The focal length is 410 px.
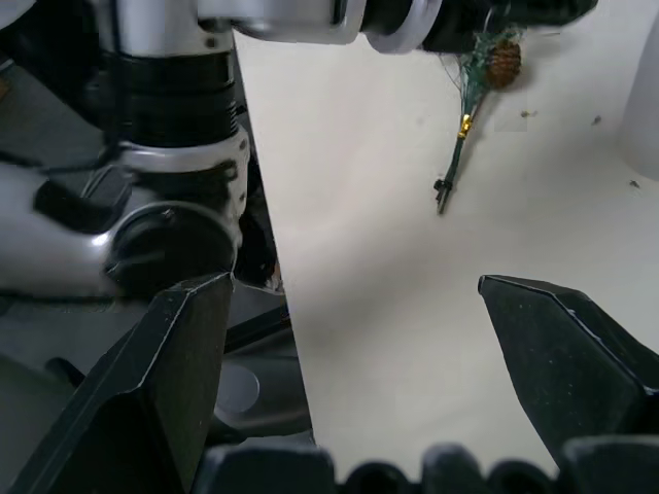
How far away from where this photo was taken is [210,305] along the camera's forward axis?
88 mm

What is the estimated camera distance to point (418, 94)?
36.7 centimetres

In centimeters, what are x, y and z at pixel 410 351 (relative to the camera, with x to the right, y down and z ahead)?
(5.6, 6.9, 26.8)

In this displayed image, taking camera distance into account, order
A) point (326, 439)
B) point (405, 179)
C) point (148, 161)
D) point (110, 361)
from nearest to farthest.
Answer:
point (110, 361) → point (148, 161) → point (326, 439) → point (405, 179)

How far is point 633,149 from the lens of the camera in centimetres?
27.8

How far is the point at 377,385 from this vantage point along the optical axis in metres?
0.264

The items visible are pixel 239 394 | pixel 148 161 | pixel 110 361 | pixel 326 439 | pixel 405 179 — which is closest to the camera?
pixel 110 361

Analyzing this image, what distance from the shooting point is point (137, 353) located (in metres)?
0.063

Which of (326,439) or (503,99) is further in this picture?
(503,99)

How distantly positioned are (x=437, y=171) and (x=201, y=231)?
0.645 feet

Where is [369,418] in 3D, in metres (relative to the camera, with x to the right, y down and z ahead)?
(0.028, 0.109, 0.257)

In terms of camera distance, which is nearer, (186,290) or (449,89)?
(186,290)

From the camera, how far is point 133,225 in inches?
8.23

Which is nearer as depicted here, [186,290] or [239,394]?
[186,290]

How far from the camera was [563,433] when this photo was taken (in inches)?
2.85

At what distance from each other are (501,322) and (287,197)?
0.288m

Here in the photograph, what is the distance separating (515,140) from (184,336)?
31.3 centimetres

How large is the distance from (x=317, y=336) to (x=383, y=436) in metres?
0.081

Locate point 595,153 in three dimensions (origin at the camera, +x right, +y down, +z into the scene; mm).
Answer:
(193, -66, 288)

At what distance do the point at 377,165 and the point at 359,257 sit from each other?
8.8 centimetres

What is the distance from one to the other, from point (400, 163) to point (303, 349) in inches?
6.71

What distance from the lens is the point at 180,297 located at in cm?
7.7

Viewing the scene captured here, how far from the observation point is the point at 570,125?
0.304m
